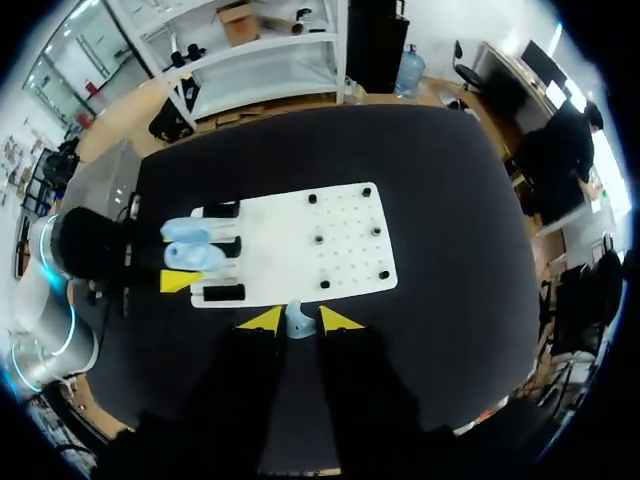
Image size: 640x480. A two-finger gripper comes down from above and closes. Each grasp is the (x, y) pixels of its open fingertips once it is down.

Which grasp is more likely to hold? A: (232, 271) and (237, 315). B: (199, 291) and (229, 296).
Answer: A

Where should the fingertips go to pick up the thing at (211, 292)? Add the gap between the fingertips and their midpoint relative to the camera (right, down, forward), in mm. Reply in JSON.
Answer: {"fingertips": [[228, 278], [231, 308]], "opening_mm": 42, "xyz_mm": [-107, 83, 270]}

